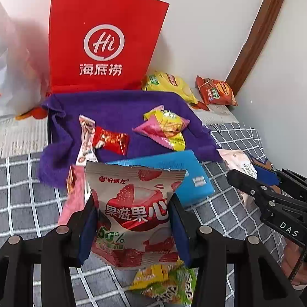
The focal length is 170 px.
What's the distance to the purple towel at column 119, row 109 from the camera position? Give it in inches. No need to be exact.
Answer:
about 15 in
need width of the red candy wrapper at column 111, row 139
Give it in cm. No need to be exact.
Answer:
about 4 cm
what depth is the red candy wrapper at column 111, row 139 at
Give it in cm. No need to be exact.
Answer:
about 30 cm
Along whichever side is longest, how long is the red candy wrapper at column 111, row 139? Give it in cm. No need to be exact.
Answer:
about 7 cm
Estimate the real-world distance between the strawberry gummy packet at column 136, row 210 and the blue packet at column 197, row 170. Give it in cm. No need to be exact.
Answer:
about 19 cm
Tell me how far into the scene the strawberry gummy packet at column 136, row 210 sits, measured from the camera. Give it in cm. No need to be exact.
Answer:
about 9 cm
